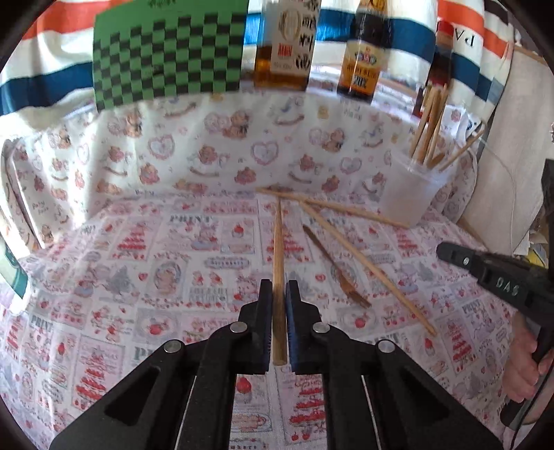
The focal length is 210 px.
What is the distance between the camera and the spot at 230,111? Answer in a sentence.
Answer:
The distance between the lens and the spot at 230,111 is 21 centimetres.
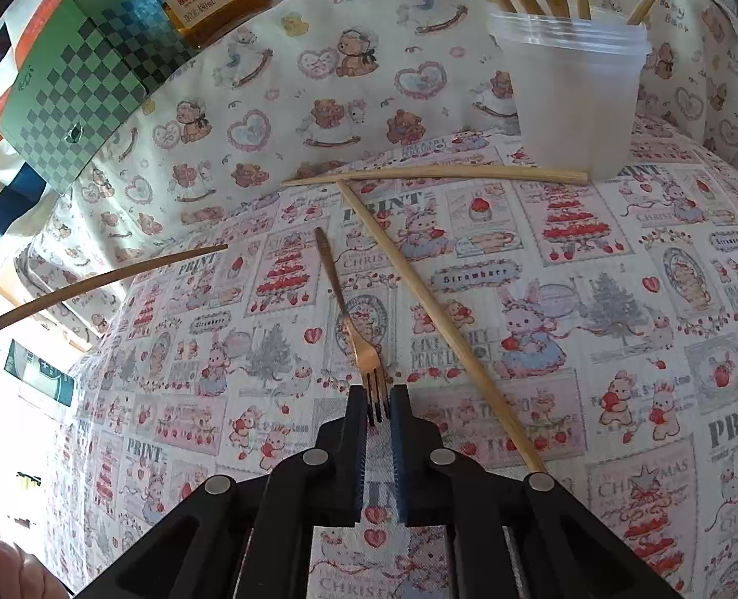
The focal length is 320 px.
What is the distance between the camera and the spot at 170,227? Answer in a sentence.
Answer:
The distance between the lens and the spot at 170,227 is 28 centimetres.
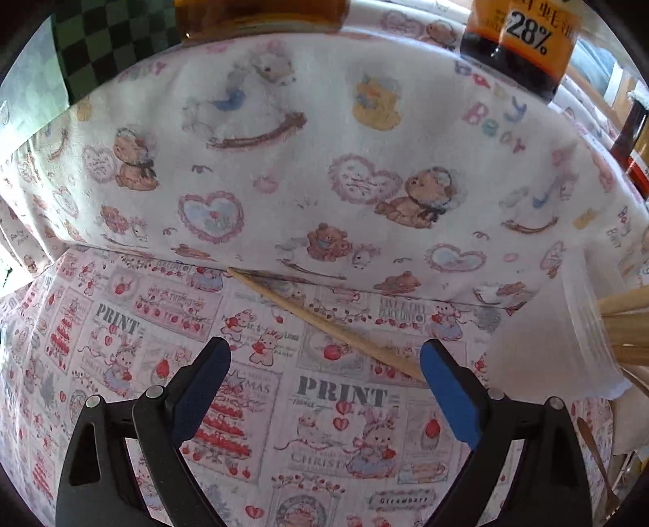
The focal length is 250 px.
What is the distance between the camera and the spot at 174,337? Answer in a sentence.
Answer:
The distance between the lens and the spot at 174,337 is 14 centimetres.
